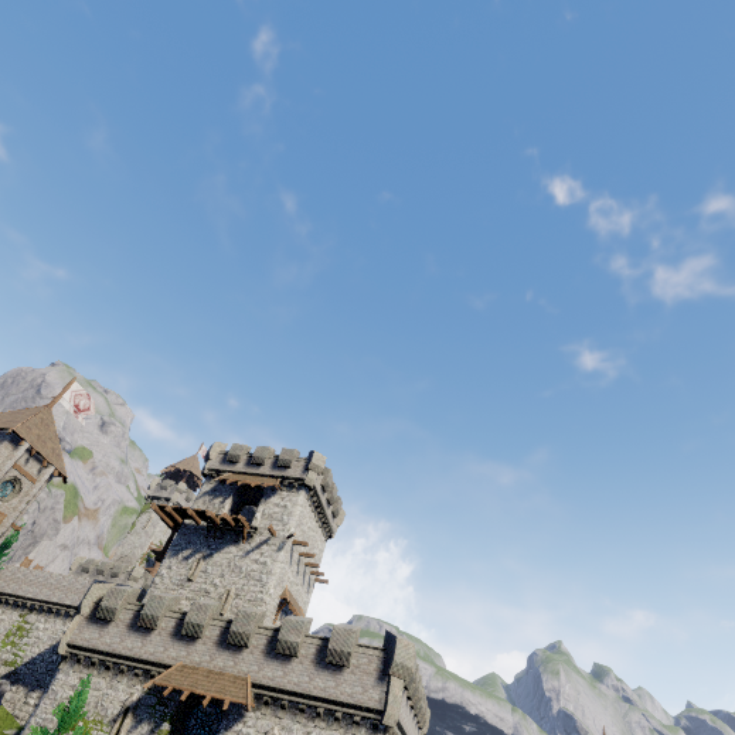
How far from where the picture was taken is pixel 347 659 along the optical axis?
24.0 meters

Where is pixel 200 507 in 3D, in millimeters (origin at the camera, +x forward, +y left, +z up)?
(39733, 14621, -12563)

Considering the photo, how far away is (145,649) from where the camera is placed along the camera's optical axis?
26.3 meters

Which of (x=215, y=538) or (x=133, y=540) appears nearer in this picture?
(x=215, y=538)

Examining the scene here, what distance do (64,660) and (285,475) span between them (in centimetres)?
1893

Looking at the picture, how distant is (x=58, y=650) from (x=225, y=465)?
17.9 metres

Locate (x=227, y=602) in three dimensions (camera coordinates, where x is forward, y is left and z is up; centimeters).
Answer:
(3316, 1036, -1763)

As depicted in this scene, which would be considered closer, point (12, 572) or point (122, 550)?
point (12, 572)

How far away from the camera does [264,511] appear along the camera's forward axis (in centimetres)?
3850

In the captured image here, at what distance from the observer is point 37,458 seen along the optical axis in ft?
129

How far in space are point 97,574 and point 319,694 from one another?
187ft

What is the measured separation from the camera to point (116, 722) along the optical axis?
78.9 feet

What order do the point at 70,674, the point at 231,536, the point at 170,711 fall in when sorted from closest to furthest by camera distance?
the point at 170,711 < the point at 70,674 < the point at 231,536

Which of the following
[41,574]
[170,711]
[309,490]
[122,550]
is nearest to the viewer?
[170,711]

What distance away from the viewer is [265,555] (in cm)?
3560

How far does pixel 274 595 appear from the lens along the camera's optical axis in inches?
1343

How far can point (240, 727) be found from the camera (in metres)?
23.2

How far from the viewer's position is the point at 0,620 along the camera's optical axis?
42.9 meters

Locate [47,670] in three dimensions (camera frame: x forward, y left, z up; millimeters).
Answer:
(39035, 27688, -26506)

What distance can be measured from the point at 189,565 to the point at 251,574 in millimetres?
5385

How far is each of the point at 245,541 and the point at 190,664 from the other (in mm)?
11664

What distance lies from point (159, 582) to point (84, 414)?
20980 mm

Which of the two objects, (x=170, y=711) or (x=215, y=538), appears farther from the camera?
(x=215, y=538)
